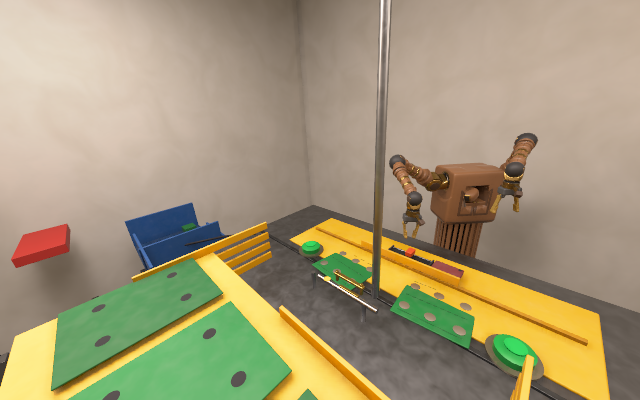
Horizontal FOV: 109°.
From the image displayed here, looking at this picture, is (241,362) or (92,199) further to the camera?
(92,199)

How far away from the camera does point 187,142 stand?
7.572 ft

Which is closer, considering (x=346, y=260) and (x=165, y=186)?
(x=346, y=260)

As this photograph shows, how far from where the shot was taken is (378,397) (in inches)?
17.08

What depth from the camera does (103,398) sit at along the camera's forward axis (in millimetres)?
473

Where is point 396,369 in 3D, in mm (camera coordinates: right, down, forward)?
(248, 550, 750)

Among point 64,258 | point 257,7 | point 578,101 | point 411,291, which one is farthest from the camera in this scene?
point 257,7

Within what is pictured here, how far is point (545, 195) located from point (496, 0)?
1442 mm

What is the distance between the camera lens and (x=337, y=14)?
97.71 inches

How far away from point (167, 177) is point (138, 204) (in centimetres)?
34.3

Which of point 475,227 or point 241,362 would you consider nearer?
point 241,362

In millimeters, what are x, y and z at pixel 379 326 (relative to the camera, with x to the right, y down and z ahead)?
(232, 493, 901)

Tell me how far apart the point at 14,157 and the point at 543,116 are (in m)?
3.675

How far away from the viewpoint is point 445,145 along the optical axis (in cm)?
211.6

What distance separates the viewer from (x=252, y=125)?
275.5cm

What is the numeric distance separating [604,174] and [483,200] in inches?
32.57

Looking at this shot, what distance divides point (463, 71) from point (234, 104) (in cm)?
221.2

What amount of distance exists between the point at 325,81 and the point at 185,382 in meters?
3.020

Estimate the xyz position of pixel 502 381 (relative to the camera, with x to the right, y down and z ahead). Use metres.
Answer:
(0.553, 0.550, 0.700)

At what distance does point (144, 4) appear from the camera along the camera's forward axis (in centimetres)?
187.6

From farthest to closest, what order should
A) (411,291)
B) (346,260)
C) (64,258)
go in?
1. (64,258)
2. (346,260)
3. (411,291)

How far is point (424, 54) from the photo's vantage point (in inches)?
79.56

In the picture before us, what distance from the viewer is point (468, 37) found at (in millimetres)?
1780
